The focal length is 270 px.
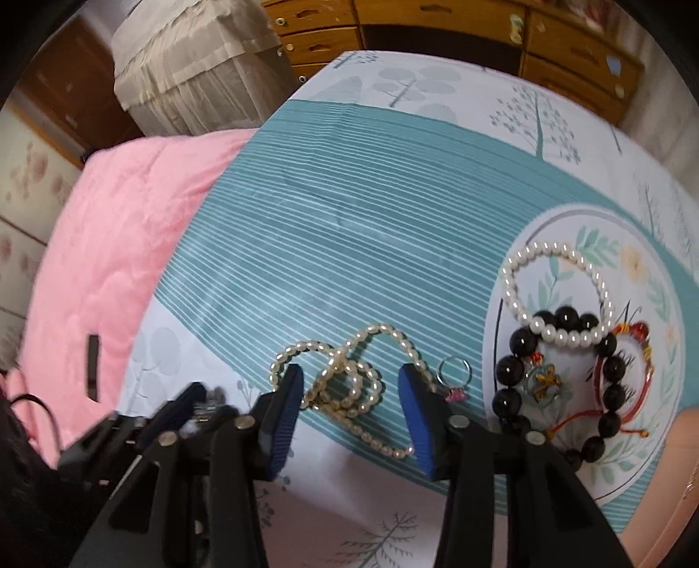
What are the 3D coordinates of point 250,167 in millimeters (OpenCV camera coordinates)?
(-84, -112, 194)

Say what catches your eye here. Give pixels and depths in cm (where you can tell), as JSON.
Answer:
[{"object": "pink stone", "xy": [455, 381], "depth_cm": 12.2}, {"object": "tangled pearl necklace", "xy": [350, 384]}, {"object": "round white mat", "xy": [647, 261]}, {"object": "red cord bracelet", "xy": [629, 384]}, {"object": "black bead bracelet", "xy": [564, 384]}, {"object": "pearl bracelet", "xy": [554, 292]}]

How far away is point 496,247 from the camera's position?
0.135 meters

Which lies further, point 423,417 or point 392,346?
point 392,346

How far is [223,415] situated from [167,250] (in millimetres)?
377

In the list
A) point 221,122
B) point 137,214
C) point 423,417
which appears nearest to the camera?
point 423,417

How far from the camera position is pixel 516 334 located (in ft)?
0.370

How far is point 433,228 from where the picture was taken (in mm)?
145

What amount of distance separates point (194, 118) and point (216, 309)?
1.508 m

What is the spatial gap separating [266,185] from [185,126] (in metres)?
1.562

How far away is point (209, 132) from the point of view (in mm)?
1110

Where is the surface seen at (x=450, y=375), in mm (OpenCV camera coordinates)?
(49, 37, 123)

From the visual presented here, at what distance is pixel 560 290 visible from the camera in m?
0.119

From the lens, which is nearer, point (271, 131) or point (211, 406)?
point (211, 406)

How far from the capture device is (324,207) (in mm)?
164

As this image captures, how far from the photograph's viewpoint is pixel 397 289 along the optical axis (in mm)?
140

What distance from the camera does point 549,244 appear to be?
12.7 centimetres

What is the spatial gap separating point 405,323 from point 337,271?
0.048 meters
